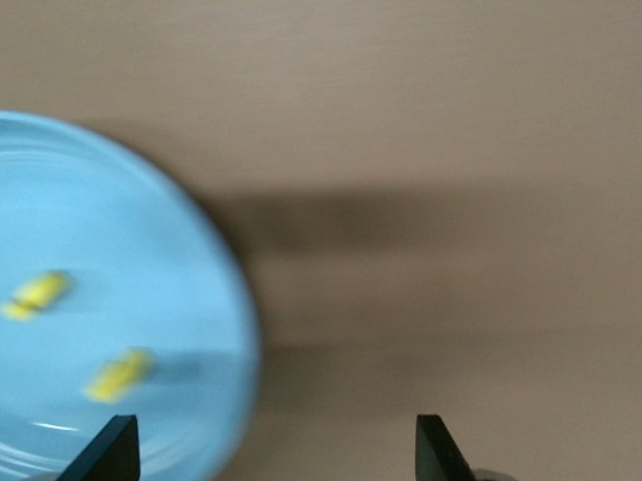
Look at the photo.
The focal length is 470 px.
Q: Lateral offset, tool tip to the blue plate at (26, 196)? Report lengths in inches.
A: It's 4 inches left.
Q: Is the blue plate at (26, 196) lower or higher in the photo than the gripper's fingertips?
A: In the photo, the blue plate at (26, 196) appears higher than the gripper's fingertips.
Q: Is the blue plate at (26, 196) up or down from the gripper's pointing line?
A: Move the gripper up.
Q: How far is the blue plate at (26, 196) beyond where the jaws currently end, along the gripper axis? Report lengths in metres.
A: 0.04 metres along the approach axis.
